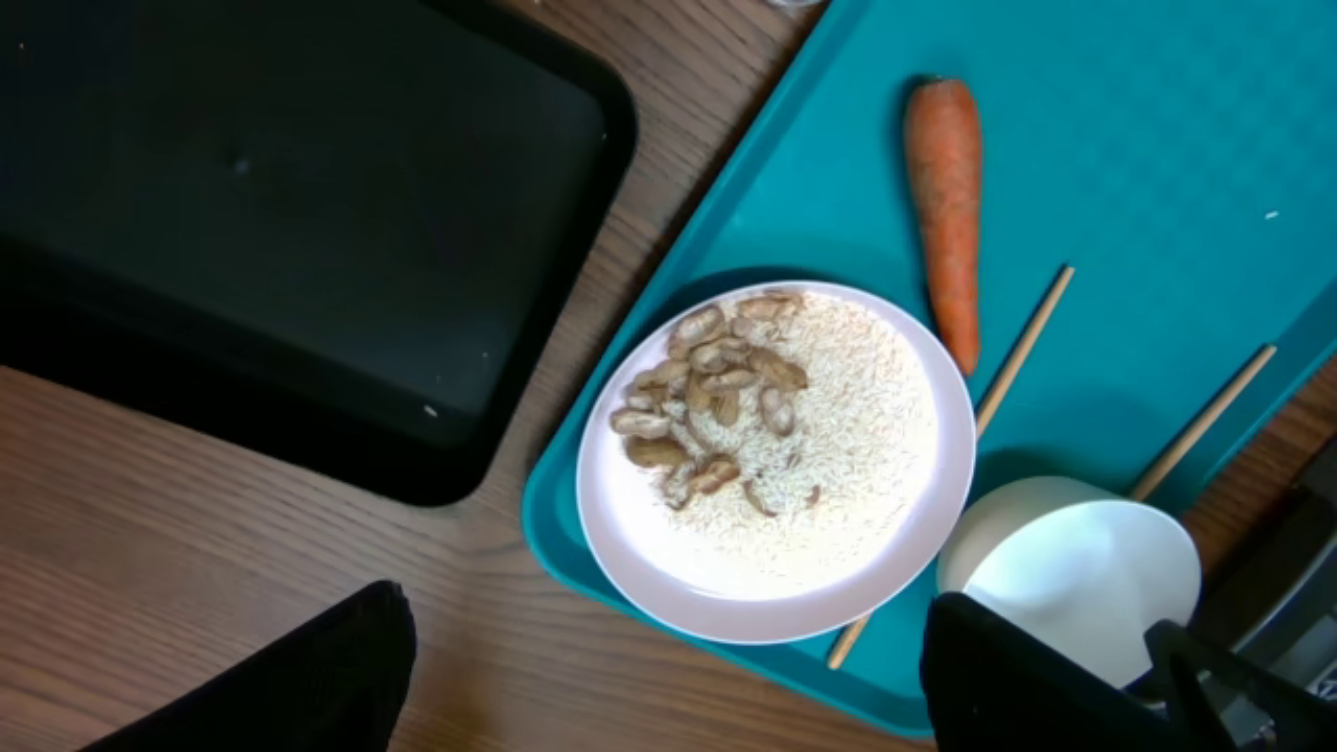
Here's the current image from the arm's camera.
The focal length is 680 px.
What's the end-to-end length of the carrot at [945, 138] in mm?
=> 108
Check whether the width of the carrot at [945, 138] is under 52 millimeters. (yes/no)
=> yes
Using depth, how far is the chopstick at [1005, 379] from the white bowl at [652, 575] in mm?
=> 194
